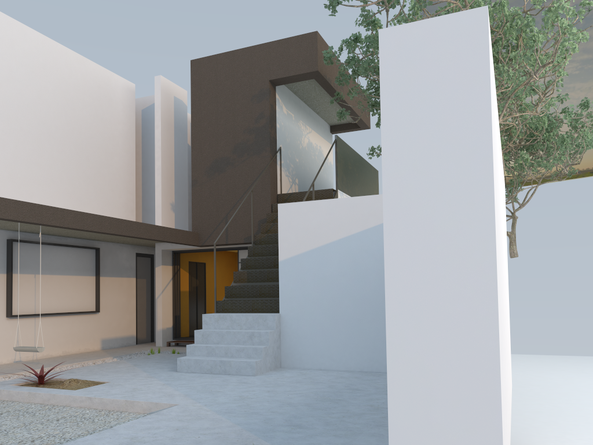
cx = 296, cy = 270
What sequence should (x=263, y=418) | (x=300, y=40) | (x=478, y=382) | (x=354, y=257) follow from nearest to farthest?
(x=478, y=382)
(x=263, y=418)
(x=354, y=257)
(x=300, y=40)

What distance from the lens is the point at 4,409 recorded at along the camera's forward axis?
5.16 m

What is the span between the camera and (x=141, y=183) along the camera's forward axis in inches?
478

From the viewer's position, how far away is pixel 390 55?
7.85 feet

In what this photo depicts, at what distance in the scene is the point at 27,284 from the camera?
873cm

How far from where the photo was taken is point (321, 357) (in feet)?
22.1

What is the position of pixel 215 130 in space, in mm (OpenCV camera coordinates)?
(-1584, -2758, 10023)

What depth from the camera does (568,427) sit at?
21.3ft

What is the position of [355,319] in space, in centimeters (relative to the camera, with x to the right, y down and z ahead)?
(76, 63, 658)

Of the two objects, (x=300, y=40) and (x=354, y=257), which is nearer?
(x=354, y=257)

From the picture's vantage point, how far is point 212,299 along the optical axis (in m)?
12.6

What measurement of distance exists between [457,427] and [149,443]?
7.13 feet

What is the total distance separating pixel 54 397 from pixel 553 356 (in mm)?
12353

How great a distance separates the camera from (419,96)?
2.33 metres

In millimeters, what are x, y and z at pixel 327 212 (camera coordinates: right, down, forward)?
(411, -767, 6776)

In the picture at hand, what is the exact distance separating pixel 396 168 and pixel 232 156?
787 cm

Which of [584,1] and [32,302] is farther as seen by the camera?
[32,302]

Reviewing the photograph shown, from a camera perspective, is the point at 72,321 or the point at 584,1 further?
the point at 72,321

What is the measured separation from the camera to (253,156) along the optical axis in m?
9.67

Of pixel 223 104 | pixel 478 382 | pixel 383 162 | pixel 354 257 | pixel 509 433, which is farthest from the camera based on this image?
pixel 223 104

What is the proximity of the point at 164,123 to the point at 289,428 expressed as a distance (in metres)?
8.91

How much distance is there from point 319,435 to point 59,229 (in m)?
6.53

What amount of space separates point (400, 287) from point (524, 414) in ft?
19.5
